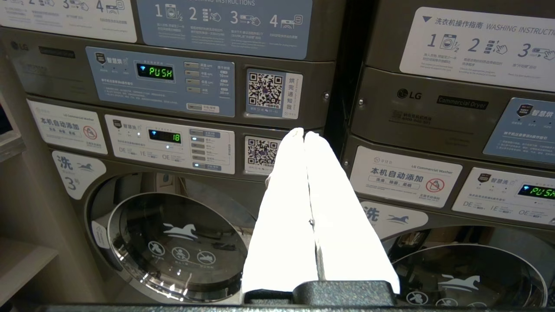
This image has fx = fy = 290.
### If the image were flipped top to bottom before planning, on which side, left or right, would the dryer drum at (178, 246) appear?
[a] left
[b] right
a

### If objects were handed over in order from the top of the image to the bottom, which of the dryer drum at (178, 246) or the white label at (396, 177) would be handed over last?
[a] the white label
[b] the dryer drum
b

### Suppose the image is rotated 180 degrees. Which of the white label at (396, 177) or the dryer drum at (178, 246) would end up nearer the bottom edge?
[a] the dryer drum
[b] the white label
b

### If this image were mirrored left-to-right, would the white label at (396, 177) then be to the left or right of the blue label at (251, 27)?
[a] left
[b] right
a

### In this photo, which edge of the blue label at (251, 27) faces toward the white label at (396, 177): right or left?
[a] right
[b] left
a

